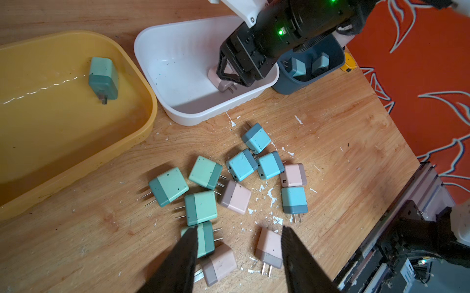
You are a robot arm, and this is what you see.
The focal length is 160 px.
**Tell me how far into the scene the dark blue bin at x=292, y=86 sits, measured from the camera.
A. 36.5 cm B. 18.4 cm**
A

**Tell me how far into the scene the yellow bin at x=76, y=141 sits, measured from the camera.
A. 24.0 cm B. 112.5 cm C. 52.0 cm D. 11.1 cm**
A

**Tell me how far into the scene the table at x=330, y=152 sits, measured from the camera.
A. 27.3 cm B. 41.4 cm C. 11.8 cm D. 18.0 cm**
B

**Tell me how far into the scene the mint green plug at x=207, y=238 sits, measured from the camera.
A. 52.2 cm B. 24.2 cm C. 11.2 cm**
B

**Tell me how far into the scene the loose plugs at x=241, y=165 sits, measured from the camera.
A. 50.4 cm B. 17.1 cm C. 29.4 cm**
C

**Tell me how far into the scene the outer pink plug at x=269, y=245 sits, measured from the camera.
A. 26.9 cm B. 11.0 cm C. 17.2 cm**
A

